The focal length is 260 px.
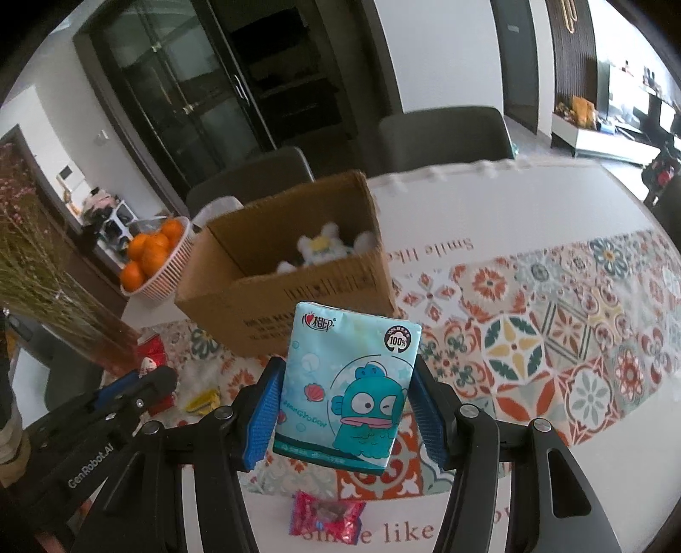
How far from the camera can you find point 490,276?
0.336 meters

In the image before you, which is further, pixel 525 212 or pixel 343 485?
pixel 525 212

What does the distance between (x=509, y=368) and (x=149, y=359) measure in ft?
1.156

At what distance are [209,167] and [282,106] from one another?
1.751m

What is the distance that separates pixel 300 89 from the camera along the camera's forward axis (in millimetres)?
2298

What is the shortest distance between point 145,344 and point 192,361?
29.0 centimetres

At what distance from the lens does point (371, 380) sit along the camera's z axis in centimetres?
9.6

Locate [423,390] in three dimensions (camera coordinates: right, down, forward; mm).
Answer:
(28, 35, 86)

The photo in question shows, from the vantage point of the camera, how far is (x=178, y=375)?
38.4 centimetres

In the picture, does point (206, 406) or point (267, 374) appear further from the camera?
point (206, 406)

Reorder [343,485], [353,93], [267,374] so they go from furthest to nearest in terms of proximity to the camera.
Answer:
[353,93] > [343,485] > [267,374]

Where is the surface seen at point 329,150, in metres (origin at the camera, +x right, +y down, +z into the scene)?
(-0.152, -1.422, 2.348)

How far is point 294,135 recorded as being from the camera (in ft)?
9.019

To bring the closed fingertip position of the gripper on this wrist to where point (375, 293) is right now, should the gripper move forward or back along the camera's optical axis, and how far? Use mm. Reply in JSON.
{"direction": "forward", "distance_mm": 122}

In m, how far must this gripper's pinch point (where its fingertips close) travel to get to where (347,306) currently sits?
0.139

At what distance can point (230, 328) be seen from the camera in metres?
0.292

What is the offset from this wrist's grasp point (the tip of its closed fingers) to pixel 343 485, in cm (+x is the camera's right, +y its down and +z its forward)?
(-0.2, 17.7, 10.5)

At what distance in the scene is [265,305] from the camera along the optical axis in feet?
0.841

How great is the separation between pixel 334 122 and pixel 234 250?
3011mm

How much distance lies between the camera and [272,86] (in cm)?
232.4

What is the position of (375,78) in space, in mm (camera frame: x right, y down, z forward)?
(171, -1197, 1090)

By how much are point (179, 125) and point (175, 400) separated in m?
1.566

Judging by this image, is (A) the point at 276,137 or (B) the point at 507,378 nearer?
(B) the point at 507,378

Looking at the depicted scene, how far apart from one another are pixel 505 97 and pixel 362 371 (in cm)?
388.2

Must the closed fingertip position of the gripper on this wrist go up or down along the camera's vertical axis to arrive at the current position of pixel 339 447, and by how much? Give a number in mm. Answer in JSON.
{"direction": "down", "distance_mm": 27}

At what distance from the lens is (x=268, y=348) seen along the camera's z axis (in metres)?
0.339

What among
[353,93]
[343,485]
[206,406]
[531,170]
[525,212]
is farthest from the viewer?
[353,93]
